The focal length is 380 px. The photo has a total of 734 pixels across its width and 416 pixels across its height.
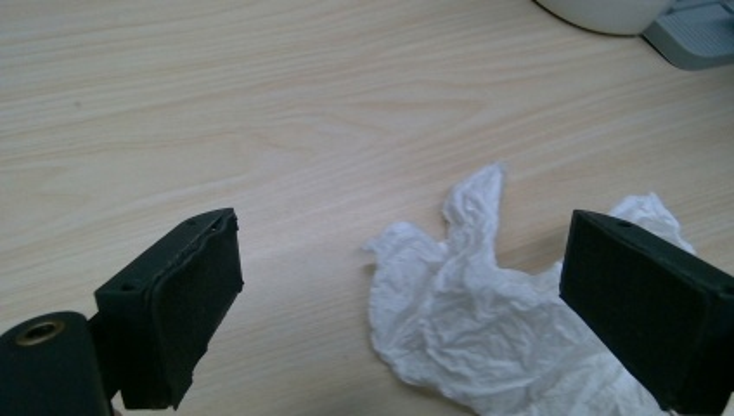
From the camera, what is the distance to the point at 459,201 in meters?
0.165

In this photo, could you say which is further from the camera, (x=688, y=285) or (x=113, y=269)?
(x=113, y=269)

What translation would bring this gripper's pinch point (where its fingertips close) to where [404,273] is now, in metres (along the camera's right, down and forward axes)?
(0.005, 0.018, 0.037)

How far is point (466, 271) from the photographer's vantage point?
14.6 centimetres

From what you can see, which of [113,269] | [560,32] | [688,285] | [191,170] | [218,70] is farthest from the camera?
[560,32]

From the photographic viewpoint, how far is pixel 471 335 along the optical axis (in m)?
0.135

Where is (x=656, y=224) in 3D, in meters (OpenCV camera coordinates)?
(0.128, 0.007, 0.164)

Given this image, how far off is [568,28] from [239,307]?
0.831 feet

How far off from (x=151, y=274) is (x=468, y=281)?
0.364 ft

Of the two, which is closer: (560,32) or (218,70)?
(218,70)

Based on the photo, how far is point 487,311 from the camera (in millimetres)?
138

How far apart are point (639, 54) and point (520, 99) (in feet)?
0.298

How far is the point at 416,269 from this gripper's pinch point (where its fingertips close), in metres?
0.042

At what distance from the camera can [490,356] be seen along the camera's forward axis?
132 millimetres

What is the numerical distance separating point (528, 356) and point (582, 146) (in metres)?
0.114

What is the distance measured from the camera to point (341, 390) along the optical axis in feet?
0.431

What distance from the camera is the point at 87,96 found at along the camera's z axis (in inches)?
8.02

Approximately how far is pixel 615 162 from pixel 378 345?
14.7 centimetres

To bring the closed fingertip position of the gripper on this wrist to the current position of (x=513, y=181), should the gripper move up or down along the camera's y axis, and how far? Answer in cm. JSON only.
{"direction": "up", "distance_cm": 2.0}

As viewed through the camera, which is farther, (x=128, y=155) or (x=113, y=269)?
(x=128, y=155)

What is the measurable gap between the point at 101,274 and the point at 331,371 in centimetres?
10.2

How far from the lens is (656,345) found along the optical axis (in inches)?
2.63

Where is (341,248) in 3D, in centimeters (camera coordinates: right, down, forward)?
(-1.1, 1.7, 15.9)

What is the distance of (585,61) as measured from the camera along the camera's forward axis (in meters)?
0.223

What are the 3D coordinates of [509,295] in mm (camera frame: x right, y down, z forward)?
(52, 32, 138)

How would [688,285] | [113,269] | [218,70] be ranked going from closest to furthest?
[688,285] → [113,269] → [218,70]

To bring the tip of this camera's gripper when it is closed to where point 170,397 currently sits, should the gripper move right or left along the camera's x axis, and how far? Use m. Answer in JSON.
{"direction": "left", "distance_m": 0.044}
